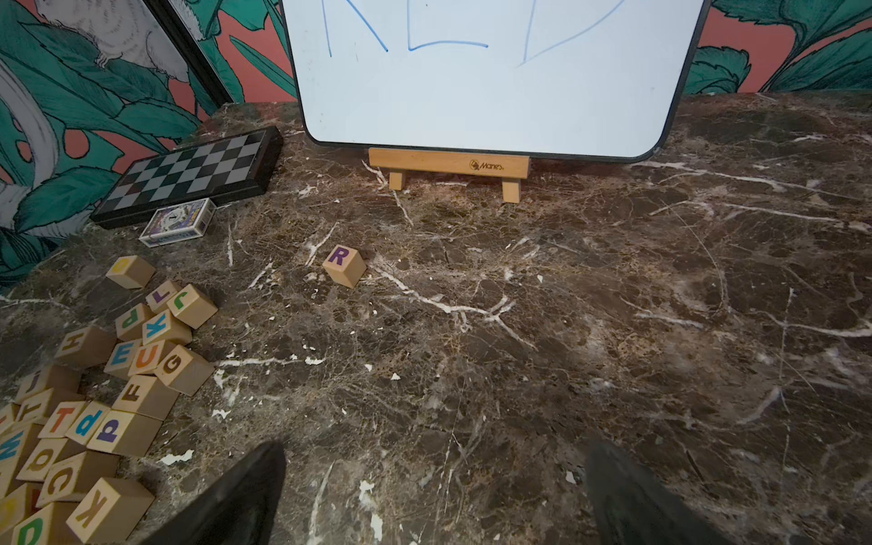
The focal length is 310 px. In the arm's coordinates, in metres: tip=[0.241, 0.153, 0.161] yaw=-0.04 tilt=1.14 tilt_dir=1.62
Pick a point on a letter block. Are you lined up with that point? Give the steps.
Letter block: at (346, 265)
Where the gripper would land if lowered vertically: (474, 501)
Offset right in the picture ≈ -0.118 m
Offset up in the picture ≈ 0.190 m
Picture right, in the arm's axes = (cos(yaw), sin(yaw)) = (cos(-0.04), sin(-0.04)) = (0.999, -0.040)
Picture up, in the arm's axes = (-sin(yaw), cos(yaw)) = (0.040, 0.999)
Move = offset right × picture right + offset up × picture up = -0.118 × (0.999, -0.040) + 0.190 × (0.040, 0.999) = (-0.110, 0.195) m
Goal = tip + move = (0.241, 0.153) + (-0.110, 0.195) = (0.131, 0.348) m
Distance to move = √((-0.110)² + 0.195²) = 0.224 m
Lined up (within 0.02 m)? 0.224 ≥ 0.02, so no
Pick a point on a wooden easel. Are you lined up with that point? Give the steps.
Wooden easel: at (510, 167)
Where the gripper would land if lowered vertically: (474, 501)
Offset right in the picture ≈ 0.063 m
Offset up in the picture ≈ 0.272 m
Picture right, in the arm's axes = (cos(yaw), sin(yaw)) = (cos(-0.04), sin(-0.04)) = (0.999, -0.040)
Picture up, in the arm's axes = (-sin(yaw), cos(yaw)) = (0.040, 0.999)
Move = offset right × picture right + offset up × picture up = 0.063 × (0.999, -0.040) + 0.272 × (0.040, 0.999) = (0.074, 0.269) m
Goal = tip + move = (0.241, 0.153) + (0.074, 0.269) = (0.315, 0.422) m
Distance to move = √(0.074² + 0.269²) = 0.279 m
Lined up (within 0.02 m)? 0.279 ≥ 0.02, so no
